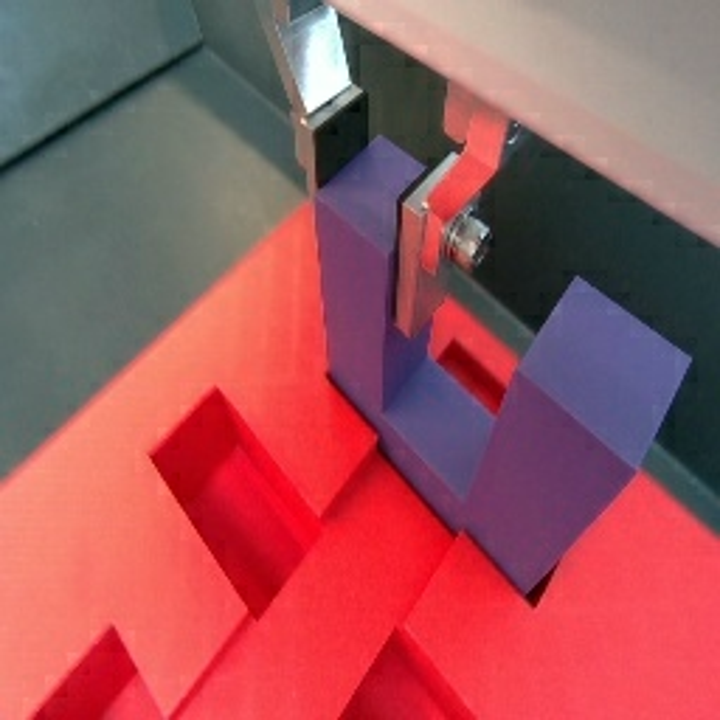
Measured from the camera, the farther of the point at 77,88 and the point at 684,291 is the point at 77,88.
Looking at the point at 389,504 and the point at 21,43, what sits nearer the lens is the point at 389,504.
From where the picture was taken, the point at 572,572 is about 157 millimeters away.
The point at 549,23 has a depth from the camera of 62 millimeters.
